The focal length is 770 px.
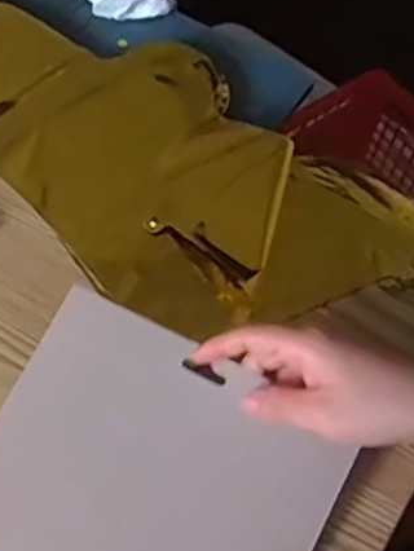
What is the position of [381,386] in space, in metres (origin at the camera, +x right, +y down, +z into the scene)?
(0.090, 0.058, 0.406)

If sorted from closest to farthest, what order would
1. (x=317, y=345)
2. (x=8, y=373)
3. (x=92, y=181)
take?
(x=317, y=345) → (x=8, y=373) → (x=92, y=181)

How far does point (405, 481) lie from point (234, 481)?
0.102m

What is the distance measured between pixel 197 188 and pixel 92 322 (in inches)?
5.87

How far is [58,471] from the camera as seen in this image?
426mm

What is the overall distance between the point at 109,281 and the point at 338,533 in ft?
0.700

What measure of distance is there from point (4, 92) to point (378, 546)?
1.368 feet

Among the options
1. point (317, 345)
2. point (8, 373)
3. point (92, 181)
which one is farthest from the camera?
point (92, 181)

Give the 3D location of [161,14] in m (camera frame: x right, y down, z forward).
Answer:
(-0.041, -0.226, 0.681)

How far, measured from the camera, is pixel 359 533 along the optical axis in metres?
0.439

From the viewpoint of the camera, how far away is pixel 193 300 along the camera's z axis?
502 millimetres

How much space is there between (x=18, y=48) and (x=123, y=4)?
4.18 inches

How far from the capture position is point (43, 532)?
41.6cm

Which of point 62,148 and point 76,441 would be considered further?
point 62,148

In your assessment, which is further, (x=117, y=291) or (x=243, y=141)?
(x=243, y=141)

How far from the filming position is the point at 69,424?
1.412 ft

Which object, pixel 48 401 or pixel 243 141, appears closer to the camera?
pixel 48 401

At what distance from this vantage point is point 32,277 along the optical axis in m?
0.516

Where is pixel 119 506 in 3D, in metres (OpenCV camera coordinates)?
(-0.049, 0.129, 0.425)

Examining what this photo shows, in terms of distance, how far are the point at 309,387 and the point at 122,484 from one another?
11.8cm

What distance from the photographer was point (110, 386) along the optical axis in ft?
1.431

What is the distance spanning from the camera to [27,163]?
55.9 centimetres

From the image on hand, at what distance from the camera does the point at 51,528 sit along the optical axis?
0.417m
